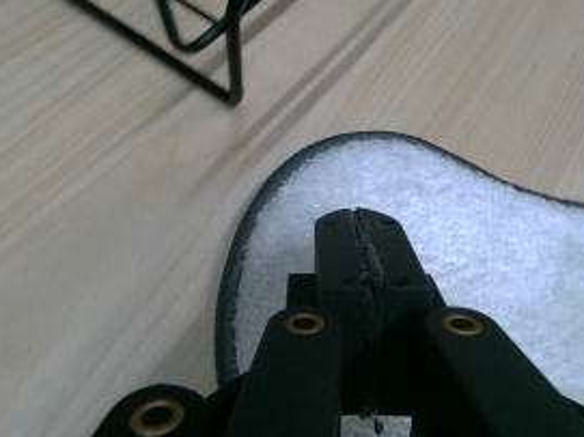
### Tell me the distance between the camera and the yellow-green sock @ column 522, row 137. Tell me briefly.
I can't see the yellow-green sock here.

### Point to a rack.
column 212, row 26

